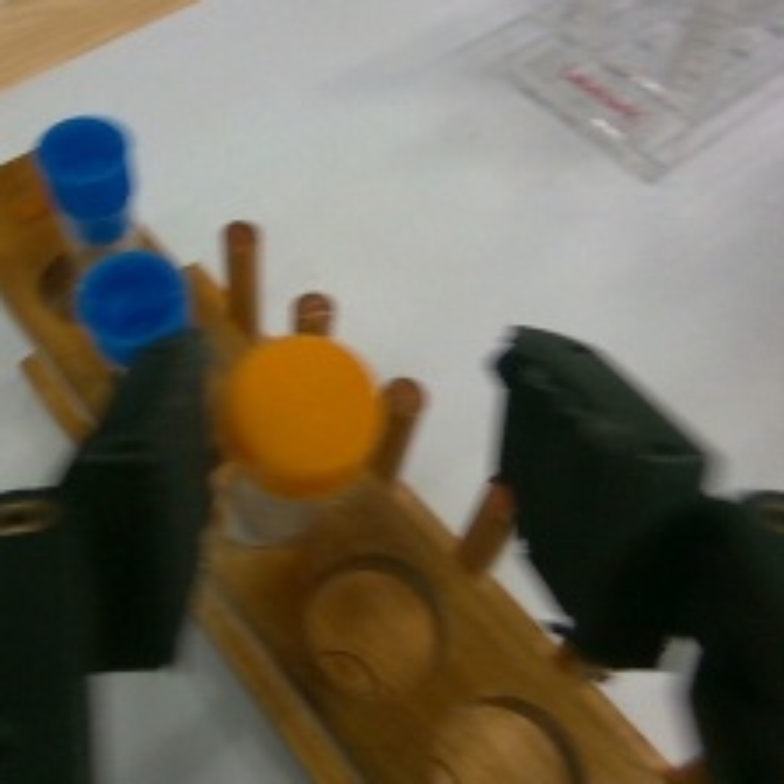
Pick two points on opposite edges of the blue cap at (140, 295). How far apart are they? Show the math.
True size ≈ 1.6 cm
Endpoints: (90, 329), (177, 271)
Apparent size = √((177 - 90)² + (329 - 271)²) = 105 px
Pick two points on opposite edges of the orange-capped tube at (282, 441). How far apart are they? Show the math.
True size ≈ 2.0 cm
Endpoints: (225, 441), (376, 441)
Apparent size = 376 - 225 = 151 px
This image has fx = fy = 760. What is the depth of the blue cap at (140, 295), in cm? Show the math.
Distance from the camera = focal length × true size / apparent size = 760 × 1.6 / 105 = 11.6 cm
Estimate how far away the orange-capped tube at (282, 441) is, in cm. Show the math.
Distance from the camera = focal length × true size / apparent size = 760 × 2.0 / 151 = 10.1 cm
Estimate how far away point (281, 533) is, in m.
0.125
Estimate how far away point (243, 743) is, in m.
0.192
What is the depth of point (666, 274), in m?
0.272
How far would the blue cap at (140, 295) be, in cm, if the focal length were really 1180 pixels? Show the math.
Distance from the camera = focal length × true size / apparent size = 1180 × 1.6 / 105 = 18.0 cm
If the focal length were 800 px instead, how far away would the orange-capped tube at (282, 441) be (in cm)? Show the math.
Distance from the camera = focal length × true size / apparent size = 800 × 2.0 / 151 = 10.6 cm
